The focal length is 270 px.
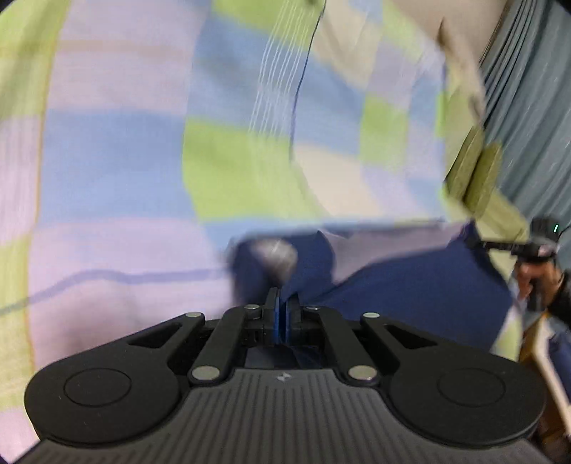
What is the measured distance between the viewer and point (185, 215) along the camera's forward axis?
0.252 meters

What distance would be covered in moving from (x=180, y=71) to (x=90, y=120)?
11.7cm

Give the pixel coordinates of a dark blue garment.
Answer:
(410, 282)

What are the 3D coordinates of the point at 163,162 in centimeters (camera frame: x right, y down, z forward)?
(-13.7, -7.8, 27.4)

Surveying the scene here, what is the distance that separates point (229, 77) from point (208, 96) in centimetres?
3.9

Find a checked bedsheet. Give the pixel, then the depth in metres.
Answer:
(118, 154), 0.236 metres

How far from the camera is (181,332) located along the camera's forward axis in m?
0.077

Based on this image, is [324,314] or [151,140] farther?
[151,140]

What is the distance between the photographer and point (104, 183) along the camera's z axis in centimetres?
22.5

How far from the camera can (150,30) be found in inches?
7.85

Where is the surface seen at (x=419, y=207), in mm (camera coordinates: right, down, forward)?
(315, -57, 564)

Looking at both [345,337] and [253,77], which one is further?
[253,77]

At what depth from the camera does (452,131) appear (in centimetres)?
79.0

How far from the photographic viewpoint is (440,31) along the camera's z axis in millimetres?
834

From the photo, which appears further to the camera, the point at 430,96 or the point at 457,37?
the point at 457,37

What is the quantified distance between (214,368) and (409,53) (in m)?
0.699

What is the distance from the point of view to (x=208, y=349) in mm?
69

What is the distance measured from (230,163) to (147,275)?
0.195 m

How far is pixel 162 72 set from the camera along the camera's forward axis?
23.7 cm
